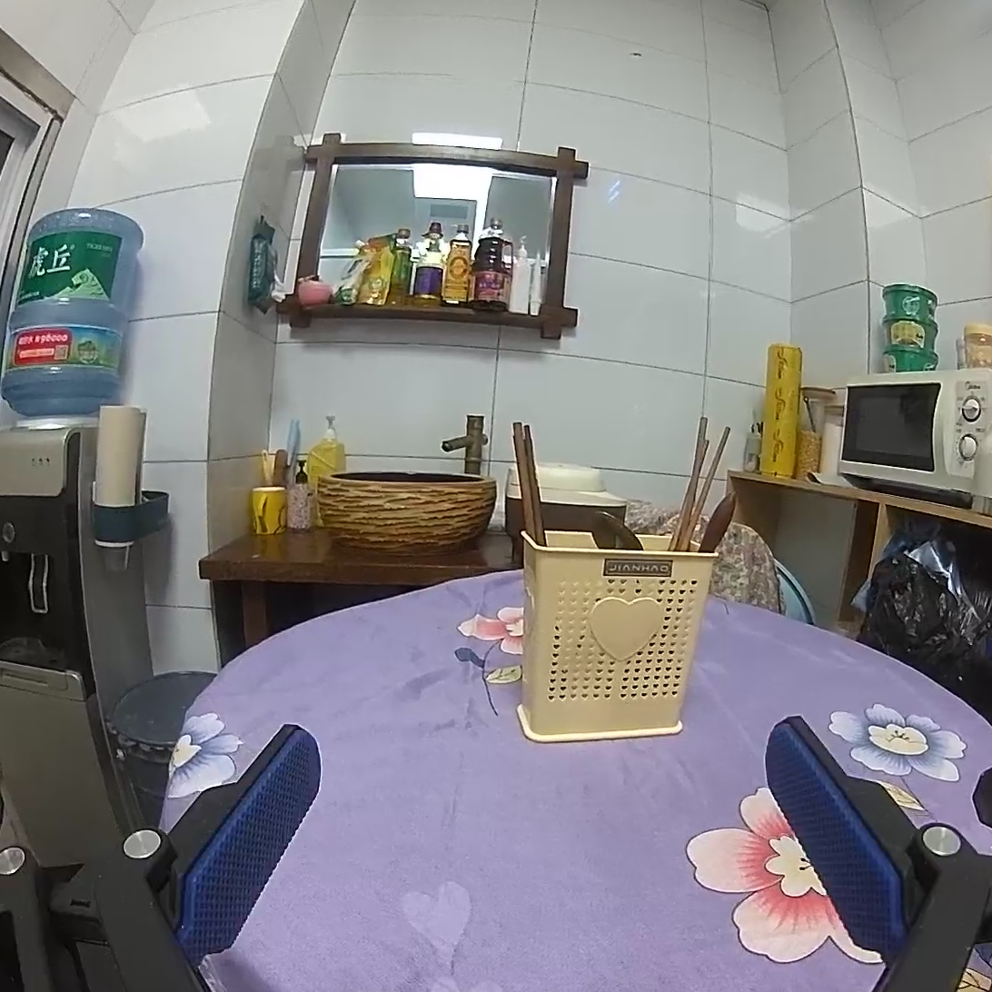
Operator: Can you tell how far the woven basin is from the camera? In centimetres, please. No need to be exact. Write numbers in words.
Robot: one hundred centimetres
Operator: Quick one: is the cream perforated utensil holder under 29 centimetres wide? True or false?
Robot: true
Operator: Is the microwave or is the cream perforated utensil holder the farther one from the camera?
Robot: the microwave
